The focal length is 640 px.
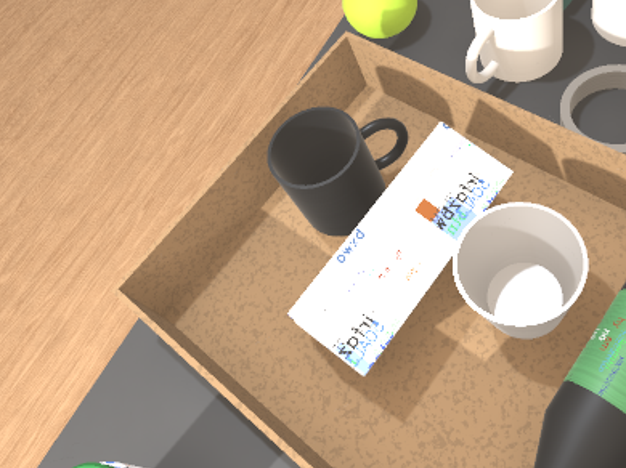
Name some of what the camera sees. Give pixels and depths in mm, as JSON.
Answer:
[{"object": "cup", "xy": [520, 268], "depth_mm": 492}]

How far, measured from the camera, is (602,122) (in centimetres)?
52.7

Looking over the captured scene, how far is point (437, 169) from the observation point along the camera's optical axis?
0.47 m

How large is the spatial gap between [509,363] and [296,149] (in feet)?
0.81

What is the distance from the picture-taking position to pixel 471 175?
0.47m

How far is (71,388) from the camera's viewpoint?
66.35 inches

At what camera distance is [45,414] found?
1678 millimetres

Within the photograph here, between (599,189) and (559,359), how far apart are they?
0.14 meters

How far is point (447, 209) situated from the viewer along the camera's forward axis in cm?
46.0

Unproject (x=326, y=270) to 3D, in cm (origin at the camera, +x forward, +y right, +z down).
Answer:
(45.6, 1.1, 2.5)

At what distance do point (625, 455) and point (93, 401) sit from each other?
423 mm

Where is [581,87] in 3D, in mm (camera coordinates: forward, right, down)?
(528, 237, -129)

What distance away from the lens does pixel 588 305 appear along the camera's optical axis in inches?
18.34

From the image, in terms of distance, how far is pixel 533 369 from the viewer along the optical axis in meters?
0.46
